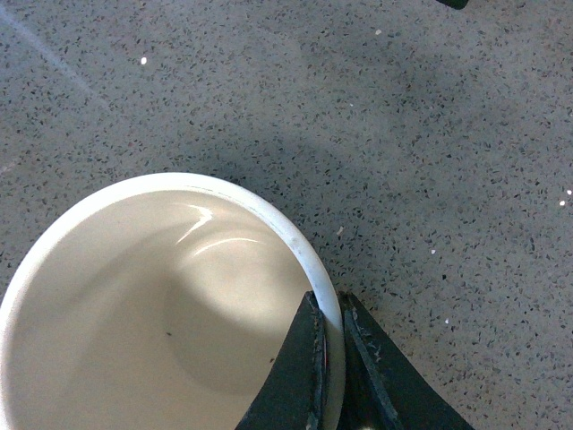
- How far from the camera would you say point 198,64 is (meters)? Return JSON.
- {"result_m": 0.210}
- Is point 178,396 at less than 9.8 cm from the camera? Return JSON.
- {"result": false}
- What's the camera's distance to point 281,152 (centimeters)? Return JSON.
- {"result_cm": 19.8}
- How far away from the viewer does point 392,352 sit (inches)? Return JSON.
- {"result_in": 2.9}
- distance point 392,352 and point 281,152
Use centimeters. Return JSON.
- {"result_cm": 14.2}
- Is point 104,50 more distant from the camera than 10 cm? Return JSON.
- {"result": true}
